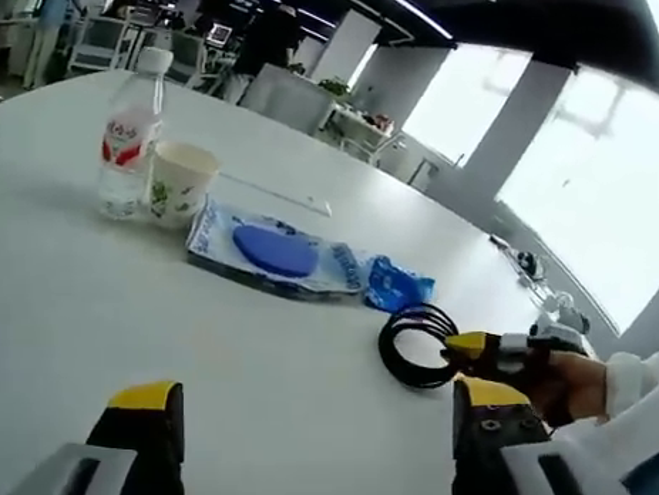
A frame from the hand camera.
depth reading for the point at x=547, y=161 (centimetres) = 210
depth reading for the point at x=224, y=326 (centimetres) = 24
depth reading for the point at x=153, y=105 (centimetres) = 22
